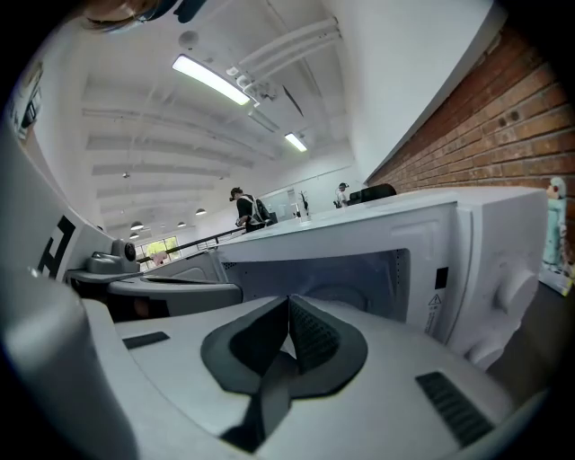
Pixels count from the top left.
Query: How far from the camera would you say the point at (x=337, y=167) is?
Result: around 412 cm
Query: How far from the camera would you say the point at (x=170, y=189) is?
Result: around 379 cm
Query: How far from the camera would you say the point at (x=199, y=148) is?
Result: around 313 cm
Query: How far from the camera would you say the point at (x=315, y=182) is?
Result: around 448 cm
